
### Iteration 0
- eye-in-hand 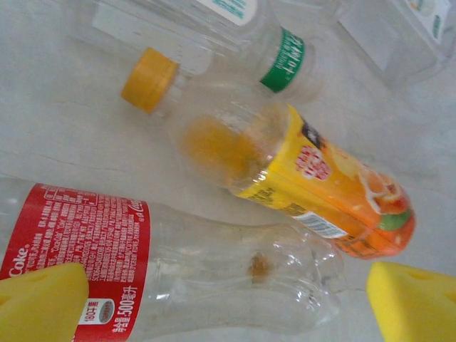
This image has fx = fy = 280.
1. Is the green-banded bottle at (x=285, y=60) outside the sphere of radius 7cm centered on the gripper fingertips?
Yes

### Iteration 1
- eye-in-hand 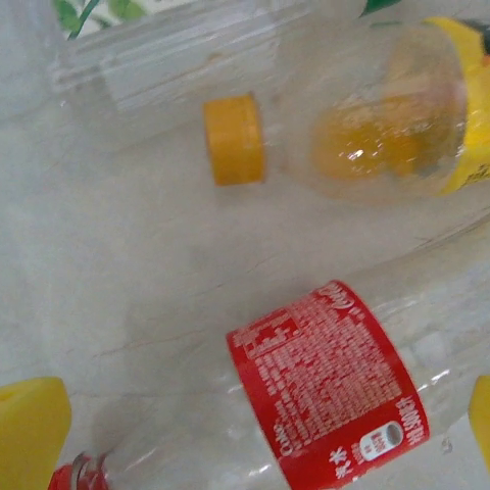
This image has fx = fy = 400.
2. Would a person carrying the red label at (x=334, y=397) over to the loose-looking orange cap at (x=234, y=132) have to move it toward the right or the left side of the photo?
left
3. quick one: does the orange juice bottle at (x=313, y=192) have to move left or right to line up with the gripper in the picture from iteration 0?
left
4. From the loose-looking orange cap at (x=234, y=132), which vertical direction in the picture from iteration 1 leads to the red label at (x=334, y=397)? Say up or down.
down
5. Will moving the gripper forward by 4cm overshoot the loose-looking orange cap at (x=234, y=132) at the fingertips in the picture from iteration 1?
No
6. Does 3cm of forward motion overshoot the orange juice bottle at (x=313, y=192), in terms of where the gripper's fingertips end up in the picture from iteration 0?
No
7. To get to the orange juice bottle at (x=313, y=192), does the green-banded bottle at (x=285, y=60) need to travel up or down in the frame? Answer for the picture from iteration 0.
down
